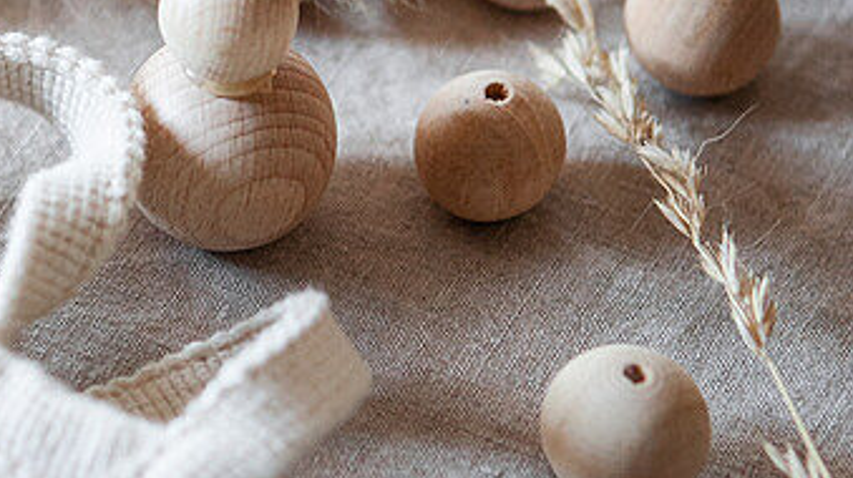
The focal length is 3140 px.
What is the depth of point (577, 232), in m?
0.473
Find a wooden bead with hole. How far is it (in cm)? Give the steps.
Pixel: (232, 154)
Endpoints: (144, 154), (333, 154)
Size in the image = 333 - 144 = 189 px
Actual size ≈ 2.7 cm
Depth = focal length · actual size / size in the image = 3140 · 2.7 / 189 = 44.9 cm
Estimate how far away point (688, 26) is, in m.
0.480
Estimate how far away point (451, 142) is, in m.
0.464
